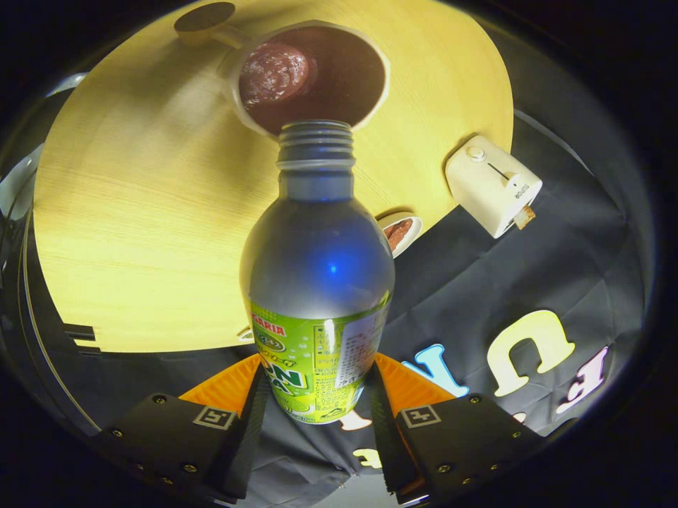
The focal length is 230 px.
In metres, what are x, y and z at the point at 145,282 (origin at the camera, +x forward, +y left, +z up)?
(0.253, 0.288, -0.046)

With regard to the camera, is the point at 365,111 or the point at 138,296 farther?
the point at 138,296

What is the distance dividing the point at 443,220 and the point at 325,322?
29.10 inches

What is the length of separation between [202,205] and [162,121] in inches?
4.98

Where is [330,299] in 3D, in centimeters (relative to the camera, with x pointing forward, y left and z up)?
(7.1, 0.2, -1.6)

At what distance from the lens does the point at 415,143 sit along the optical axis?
311 mm

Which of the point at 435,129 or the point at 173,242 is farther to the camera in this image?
the point at 435,129

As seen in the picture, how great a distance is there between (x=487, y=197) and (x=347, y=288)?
38.2 centimetres

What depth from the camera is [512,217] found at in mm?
352

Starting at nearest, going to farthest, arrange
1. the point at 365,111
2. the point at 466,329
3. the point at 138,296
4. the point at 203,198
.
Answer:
the point at 365,111
the point at 203,198
the point at 138,296
the point at 466,329

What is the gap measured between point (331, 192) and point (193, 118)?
18.5cm

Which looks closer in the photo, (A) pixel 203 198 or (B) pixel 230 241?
(A) pixel 203 198

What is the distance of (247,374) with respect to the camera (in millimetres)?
102

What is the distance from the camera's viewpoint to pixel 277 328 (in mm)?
78

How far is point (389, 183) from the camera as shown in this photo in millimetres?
367

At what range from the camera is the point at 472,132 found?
34.1cm

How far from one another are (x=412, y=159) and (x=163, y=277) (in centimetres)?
44.6

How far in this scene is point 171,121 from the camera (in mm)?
130

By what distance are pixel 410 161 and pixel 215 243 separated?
334 mm

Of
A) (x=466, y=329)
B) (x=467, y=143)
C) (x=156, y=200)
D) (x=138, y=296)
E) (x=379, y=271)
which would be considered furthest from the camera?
(x=466, y=329)

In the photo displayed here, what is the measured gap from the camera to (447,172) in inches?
15.19

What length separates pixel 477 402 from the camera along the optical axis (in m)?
0.063

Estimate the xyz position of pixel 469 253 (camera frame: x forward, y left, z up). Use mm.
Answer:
(655, -416, 6)
